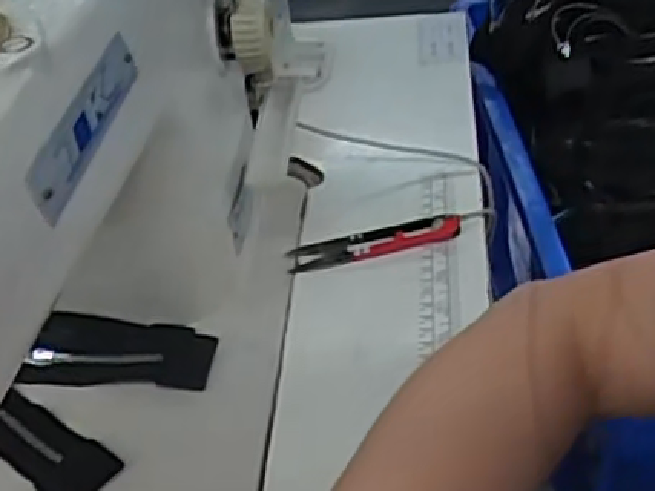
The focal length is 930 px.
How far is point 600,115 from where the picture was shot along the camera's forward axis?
2.590 ft

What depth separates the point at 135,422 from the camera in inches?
18.70

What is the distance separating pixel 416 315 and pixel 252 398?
10.3 cm

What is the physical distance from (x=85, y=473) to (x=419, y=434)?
21.5 cm

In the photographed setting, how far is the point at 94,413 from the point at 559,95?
1.550ft

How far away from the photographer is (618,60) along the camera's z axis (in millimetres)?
761

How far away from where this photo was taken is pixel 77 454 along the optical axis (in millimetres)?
465

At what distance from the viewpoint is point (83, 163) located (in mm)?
344

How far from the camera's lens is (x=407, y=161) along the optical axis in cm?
62.8

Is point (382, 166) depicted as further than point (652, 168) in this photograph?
No

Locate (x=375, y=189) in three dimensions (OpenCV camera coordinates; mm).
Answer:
(32, -37, 613)

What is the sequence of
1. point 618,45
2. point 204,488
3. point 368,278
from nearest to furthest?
1. point 204,488
2. point 368,278
3. point 618,45

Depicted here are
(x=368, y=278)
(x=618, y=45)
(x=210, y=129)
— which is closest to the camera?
(x=368, y=278)

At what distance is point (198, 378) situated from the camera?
1.626 ft

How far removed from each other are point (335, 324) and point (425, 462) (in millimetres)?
221

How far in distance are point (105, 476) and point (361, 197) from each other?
9.79 inches

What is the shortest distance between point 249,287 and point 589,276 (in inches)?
9.04

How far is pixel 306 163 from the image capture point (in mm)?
629

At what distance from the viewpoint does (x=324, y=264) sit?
0.56m

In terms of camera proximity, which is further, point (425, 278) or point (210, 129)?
point (210, 129)

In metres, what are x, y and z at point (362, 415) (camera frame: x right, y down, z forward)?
(0.018, 0.086, 0.467)

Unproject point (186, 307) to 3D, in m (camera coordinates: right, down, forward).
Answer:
(-0.080, 0.035, 0.529)
